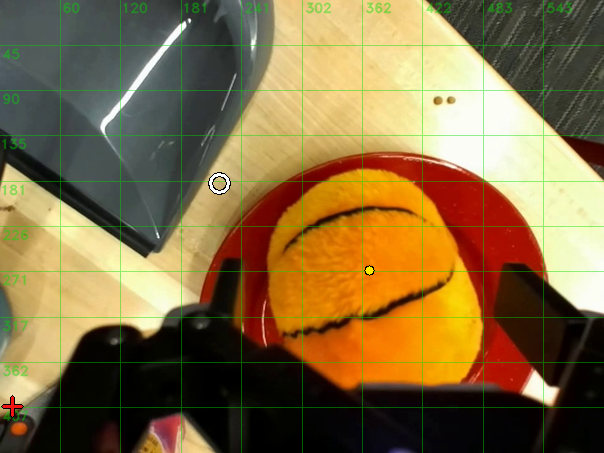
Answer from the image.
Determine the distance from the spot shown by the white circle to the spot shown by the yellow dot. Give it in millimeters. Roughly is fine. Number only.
152
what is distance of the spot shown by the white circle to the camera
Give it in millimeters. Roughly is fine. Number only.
327
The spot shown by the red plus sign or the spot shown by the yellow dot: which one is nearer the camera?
spot shown by the yellow dot
